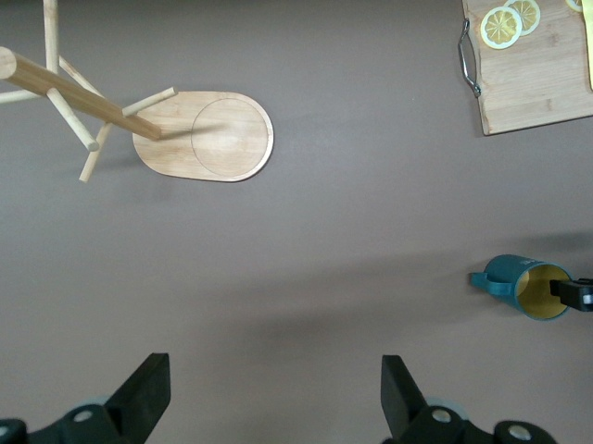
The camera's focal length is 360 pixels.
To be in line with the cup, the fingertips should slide 302mm to the right.
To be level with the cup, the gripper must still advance 313mm.
